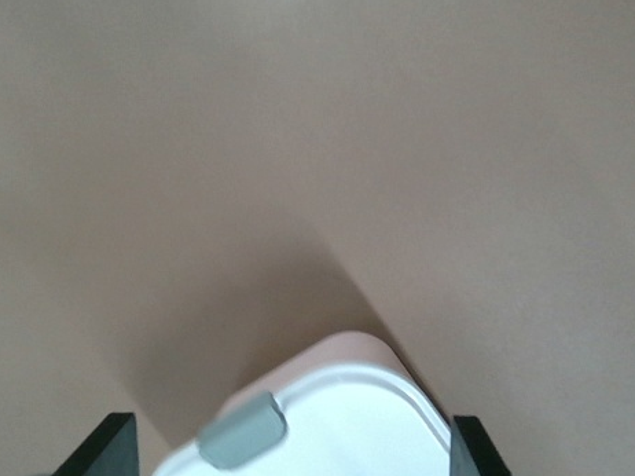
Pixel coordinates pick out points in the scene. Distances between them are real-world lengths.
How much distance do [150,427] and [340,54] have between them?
41.6cm

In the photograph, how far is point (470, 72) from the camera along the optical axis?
46.4 cm

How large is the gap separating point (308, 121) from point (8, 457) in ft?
1.569

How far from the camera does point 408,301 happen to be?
508 mm

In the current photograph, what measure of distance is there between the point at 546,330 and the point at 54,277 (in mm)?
482

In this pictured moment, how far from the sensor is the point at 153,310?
528 millimetres

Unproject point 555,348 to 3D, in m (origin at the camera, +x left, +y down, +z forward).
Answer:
(-0.230, 0.107, 0.506)

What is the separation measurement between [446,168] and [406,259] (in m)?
0.091

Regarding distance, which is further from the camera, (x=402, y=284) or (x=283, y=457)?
(x=402, y=284)

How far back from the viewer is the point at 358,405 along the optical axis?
14.21 inches

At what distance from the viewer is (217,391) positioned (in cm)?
54.1

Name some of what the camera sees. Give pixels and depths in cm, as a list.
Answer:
- box lid (337, 458): 37.1 cm

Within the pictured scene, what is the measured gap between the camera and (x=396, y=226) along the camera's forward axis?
1.623 ft

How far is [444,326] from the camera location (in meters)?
0.510

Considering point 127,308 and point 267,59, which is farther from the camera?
point 127,308

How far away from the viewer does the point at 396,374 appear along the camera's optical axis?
367 mm

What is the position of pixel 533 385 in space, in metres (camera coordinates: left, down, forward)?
(-0.212, 0.145, 0.515)

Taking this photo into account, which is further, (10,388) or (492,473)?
(10,388)
